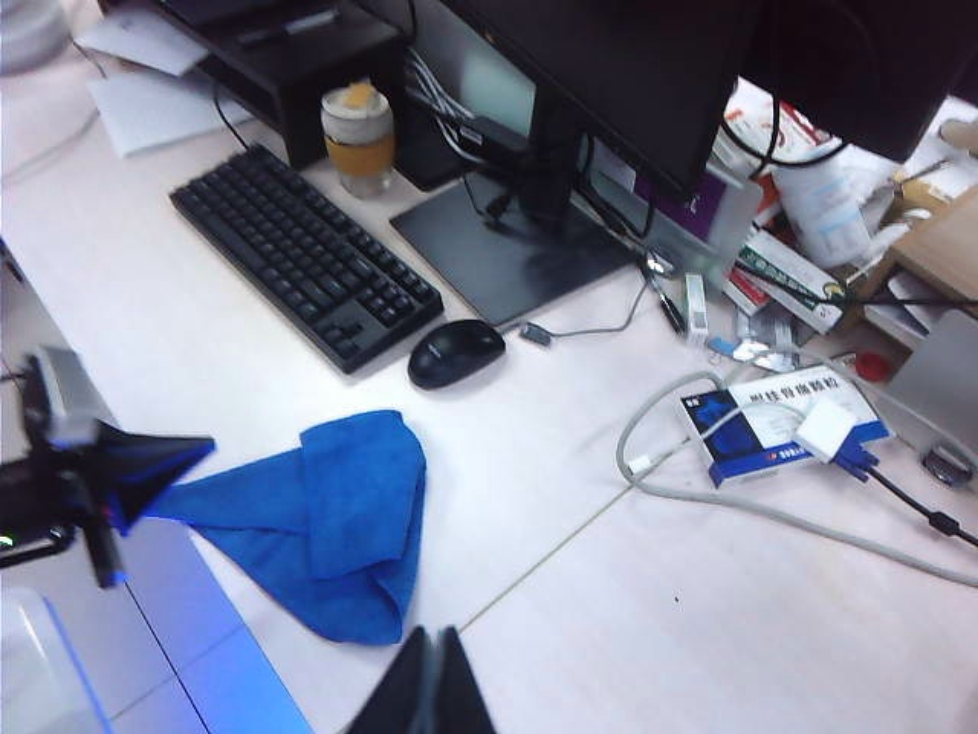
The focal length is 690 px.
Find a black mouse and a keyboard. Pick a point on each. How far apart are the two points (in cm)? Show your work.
Black mouse: pixel (453, 350), depth ≈ 72.4 cm
Keyboard: pixel (338, 283), depth ≈ 77.2 cm
Difference across the image ≈ 15.1 cm
Depth difference = 77.2 - 72.4 = 4.8 cm
Distance = √(difference across the image² + depth difference²) = √(15.1² + 4.8²) = 15.8 cm
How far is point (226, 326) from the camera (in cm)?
77.3
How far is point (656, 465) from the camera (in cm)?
68.6
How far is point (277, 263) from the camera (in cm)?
79.4
